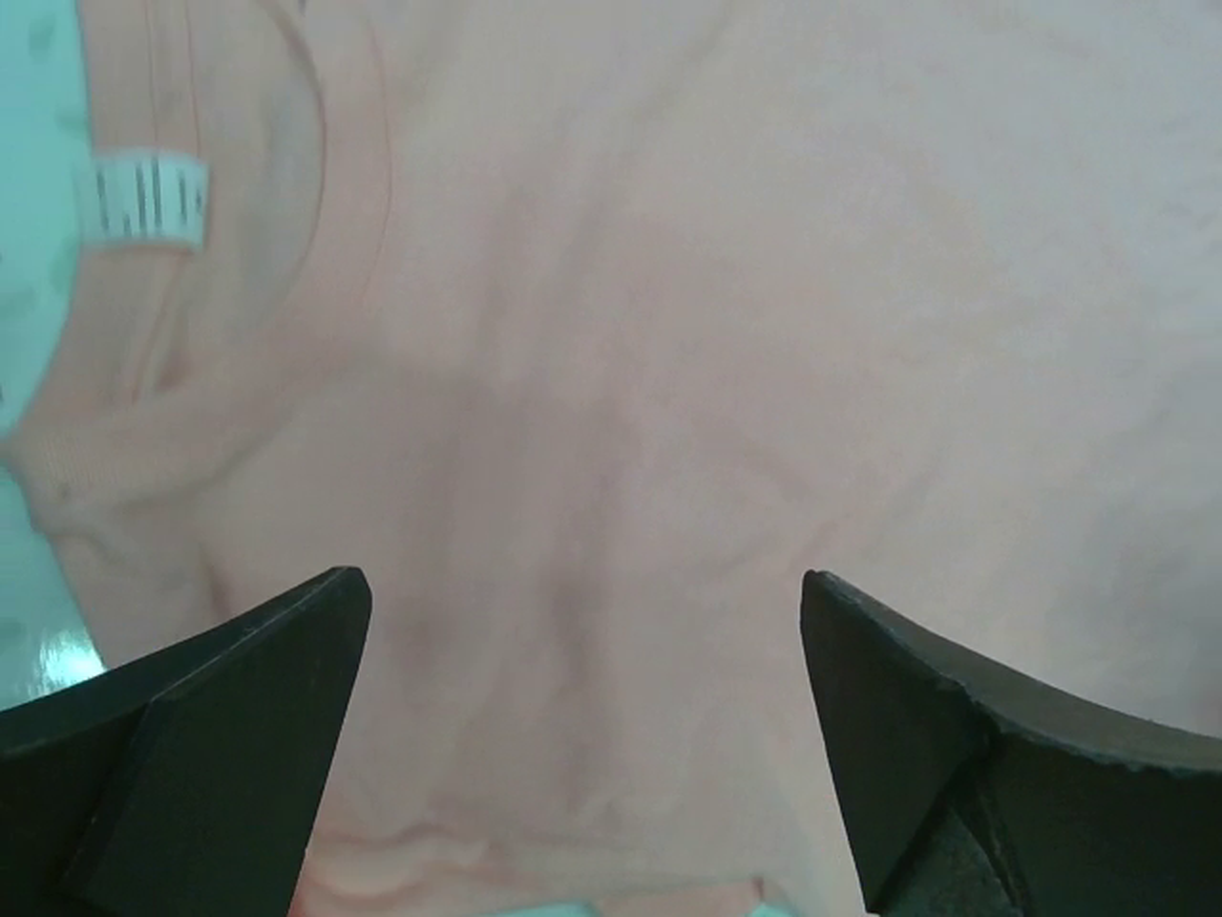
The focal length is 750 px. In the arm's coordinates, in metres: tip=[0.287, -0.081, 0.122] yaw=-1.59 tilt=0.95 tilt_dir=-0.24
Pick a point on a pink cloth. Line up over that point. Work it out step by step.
Pink cloth: at (592, 319)
Going straight down, the gripper lands at: (501, 562)
Gap right in the image ≈ 0.029 m
Gap up in the image ≈ 0.084 m
Image right, in the arm's axes = (cos(yaw), sin(yaw)) = (cos(-1.59), sin(-1.59)) = (-0.019, -1.000)
Image up, in the arm's axes = (-sin(yaw), cos(yaw)) = (1.000, -0.019)
Move = gap right · image right + gap up · image up = 0.029 · (-0.019, -1.000) + 0.084 · (1.000, -0.019) = (0.083, -0.031) m
New position = tip + move = (0.287, -0.081) + (0.083, -0.031) = (0.370, -0.112) m
Distance to move = √(0.083² + (-0.031)²) = 0.089 m
Lined up before moving (within 0.02 m)? 0.089 ≥ 0.02, so no
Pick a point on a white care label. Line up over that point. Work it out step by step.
White care label: at (138, 195)
Going straight down, the gripper lands at: (501, 562)
Gap right in the image ≈ -0.110 m
Gap up in the image ≈ 0.108 m
Image right, in the arm's axes = (cos(yaw), sin(yaw)) = (cos(-1.59), sin(-1.59)) = (-0.019, -1.000)
Image up, in the arm's axes = (-sin(yaw), cos(yaw)) = (1.000, -0.019)
Move = gap right · image right + gap up · image up = -0.110 · (-0.019, -1.000) + 0.108 · (1.000, -0.019) = (0.110, 0.108) m
New position = tip + move = (0.287, -0.081) + (0.110, 0.108) = (0.397, 0.027) m
Distance to move = √(0.110² + 0.108²) = 0.154 m
Lined up before moving (within 0.02 m)? 0.154 ≥ 0.02, so no
